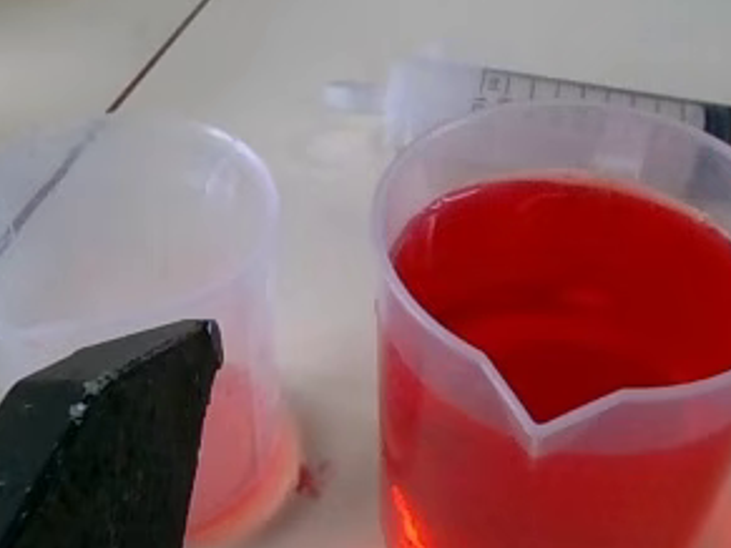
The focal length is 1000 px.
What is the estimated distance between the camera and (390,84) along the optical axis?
407 millimetres

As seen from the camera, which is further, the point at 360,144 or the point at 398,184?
the point at 360,144

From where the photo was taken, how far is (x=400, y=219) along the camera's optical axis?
0.717 ft

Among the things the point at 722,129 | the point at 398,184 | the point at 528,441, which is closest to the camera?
the point at 528,441

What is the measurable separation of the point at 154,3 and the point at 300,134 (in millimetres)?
123

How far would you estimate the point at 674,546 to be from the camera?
21.9cm

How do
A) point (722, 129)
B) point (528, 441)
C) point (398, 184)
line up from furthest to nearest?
point (722, 129), point (398, 184), point (528, 441)

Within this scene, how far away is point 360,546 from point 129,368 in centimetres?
18.7

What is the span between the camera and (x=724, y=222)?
0.727 ft

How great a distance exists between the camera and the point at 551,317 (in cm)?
25.1

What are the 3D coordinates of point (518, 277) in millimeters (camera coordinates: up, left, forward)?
(-1, -38, 246)

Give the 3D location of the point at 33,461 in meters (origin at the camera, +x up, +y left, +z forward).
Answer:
(-0.013, 0.023, 0.071)

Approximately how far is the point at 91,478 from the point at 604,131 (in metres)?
0.182

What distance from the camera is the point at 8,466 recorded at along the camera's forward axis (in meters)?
0.071

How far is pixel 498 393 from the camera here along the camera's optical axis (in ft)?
0.577

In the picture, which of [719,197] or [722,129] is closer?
[719,197]

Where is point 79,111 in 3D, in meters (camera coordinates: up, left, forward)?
(0.063, 0.110, 0.399)

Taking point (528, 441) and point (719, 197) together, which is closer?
point (528, 441)

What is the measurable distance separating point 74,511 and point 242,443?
0.587 feet

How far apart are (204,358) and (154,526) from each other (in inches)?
0.78

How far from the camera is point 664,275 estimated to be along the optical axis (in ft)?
0.769

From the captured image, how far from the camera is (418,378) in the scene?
0.192 meters

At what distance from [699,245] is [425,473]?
83 mm
